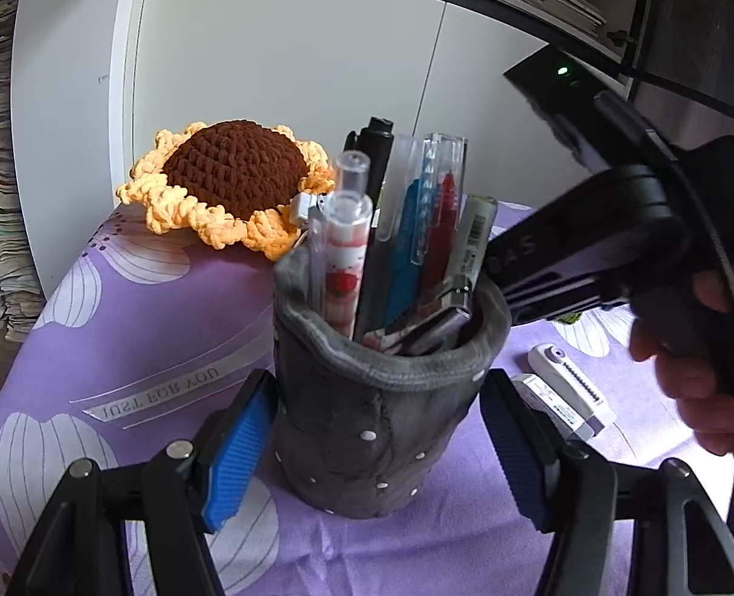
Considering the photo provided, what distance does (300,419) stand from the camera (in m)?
0.105

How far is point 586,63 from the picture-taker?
1.998 ft

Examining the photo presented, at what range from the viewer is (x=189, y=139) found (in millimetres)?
277

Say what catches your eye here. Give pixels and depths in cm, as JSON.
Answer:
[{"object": "grey pen holder", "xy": [382, 417], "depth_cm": 9.0}, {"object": "purple cloth", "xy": [140, 321], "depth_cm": 20.3}]

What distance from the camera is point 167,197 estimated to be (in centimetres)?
23.7

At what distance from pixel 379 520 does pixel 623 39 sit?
104.9 centimetres

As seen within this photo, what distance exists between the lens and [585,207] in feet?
0.287

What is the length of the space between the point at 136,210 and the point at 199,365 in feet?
0.694

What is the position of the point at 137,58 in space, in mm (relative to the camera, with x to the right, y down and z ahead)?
(-392, -391, 434)

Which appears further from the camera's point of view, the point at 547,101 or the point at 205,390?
the point at 205,390

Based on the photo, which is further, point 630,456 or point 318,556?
point 630,456

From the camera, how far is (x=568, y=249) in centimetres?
9.2

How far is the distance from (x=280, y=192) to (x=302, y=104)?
377 mm

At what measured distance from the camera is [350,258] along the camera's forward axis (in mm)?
82

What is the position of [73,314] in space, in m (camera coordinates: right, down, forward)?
(-0.195, 0.013, 0.188)

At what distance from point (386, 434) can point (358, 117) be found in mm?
620

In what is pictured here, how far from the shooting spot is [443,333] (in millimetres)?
96

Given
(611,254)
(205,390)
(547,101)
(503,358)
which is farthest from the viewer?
(503,358)
